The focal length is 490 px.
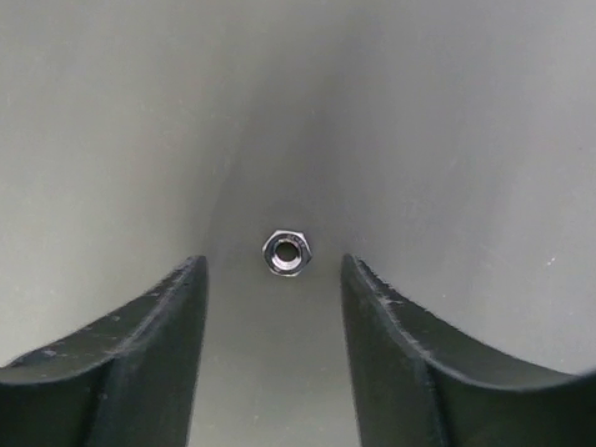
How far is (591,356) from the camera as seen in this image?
15.4 centimetres

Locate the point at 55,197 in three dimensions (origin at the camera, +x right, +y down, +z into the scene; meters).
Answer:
(-0.077, -0.008, 0.152)

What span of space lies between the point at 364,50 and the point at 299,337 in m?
0.090

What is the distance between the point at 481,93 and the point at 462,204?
33mm

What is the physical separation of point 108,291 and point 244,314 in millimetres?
44

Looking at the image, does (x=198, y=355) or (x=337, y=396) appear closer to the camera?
(x=198, y=355)

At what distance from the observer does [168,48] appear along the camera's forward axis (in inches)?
5.66

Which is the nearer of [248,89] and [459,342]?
[459,342]

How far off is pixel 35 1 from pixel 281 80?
0.079 m

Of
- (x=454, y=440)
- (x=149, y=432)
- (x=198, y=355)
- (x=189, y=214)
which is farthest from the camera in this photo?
(x=189, y=214)

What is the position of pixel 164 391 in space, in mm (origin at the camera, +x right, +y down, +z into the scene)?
(-26, 32, 95)

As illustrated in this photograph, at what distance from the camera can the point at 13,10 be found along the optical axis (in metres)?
0.144

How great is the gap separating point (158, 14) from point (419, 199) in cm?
9.6

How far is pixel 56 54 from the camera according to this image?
145 millimetres

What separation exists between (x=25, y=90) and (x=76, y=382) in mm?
122

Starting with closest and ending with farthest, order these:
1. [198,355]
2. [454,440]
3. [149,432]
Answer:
1. [454,440]
2. [149,432]
3. [198,355]

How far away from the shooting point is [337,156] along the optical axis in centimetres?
14.7

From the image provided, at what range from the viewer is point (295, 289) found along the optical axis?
6.04 inches

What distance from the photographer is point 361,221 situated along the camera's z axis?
0.150 metres

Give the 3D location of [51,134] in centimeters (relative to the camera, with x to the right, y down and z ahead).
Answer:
(-7.7, -2.8, 14.9)

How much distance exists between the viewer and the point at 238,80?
145mm

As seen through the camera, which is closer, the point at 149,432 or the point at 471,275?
the point at 149,432

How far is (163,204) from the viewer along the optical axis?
15.1cm
